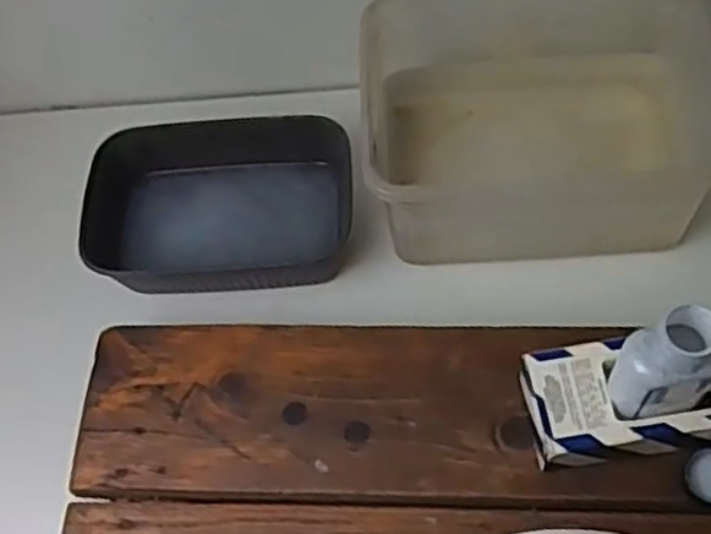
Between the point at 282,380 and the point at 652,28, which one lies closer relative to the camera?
the point at 282,380

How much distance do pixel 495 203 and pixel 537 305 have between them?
0.179 m

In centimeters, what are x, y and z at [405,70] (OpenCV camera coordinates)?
(3.4, -13.2, 56.3)

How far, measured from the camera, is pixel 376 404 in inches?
18.08

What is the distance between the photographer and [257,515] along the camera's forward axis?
1.442 ft

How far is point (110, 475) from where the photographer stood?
45.8 centimetres

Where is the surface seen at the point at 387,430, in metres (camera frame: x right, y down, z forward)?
(0.017, 0.089, 0.452)

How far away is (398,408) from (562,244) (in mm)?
154

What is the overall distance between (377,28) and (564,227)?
0.558 feet

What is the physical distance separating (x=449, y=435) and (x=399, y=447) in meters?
0.028

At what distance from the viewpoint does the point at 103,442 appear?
18.26 inches

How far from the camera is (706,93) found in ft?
1.559

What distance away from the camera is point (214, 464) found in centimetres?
45.5

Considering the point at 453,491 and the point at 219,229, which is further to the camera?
the point at 219,229

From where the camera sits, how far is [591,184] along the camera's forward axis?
0.501m

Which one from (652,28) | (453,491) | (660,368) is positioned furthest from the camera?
(652,28)

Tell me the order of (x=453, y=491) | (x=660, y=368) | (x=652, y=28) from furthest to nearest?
(x=652, y=28), (x=453, y=491), (x=660, y=368)

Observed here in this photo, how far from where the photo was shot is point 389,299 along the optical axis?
2.230ft

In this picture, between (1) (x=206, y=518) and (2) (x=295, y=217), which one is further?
(2) (x=295, y=217)

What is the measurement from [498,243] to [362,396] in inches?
5.31

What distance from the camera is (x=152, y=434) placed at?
0.465 m

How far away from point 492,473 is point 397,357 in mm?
83

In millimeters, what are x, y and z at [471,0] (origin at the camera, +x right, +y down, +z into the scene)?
(77, -175, 551)
